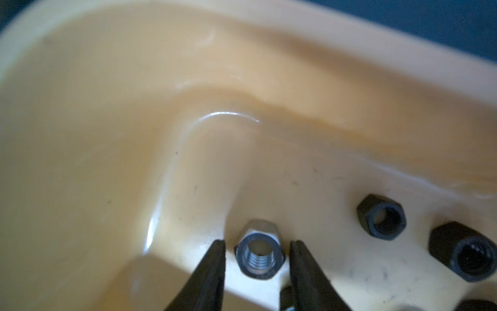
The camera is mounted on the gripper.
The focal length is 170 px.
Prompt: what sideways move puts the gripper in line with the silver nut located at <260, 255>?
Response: 0.004 meters right, approximately.

